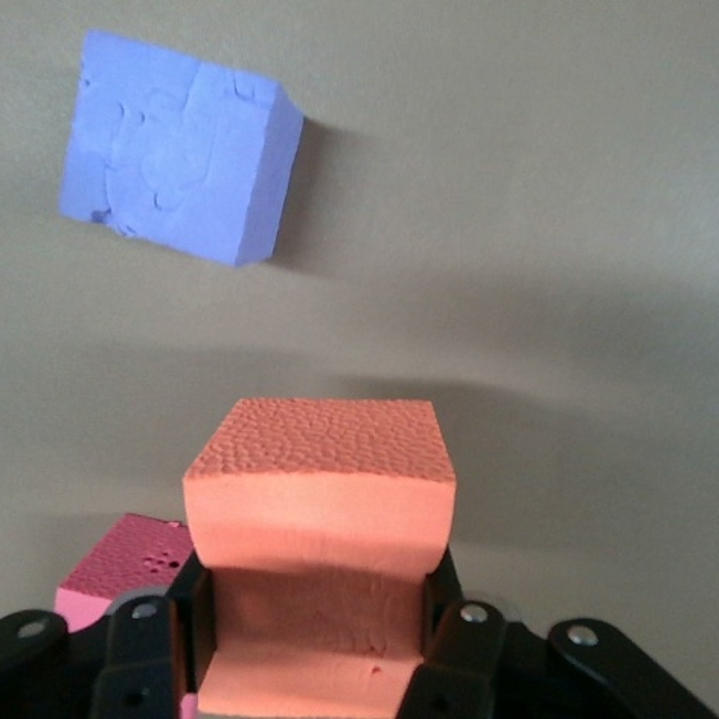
Toward the orange block near (320, 498): must the purple-blue cube near (185, 140) shift left or right in the frame?
[a] left [b] right
b
Is the purple-blue cube near (185, 140) skinnier than 200 mm?
[a] Yes [b] No
a
Which way does the purple-blue cube near (185, 140) have to go in the picture to reach the orange block near (320, 498)? Up or down?
[a] up [b] down
b
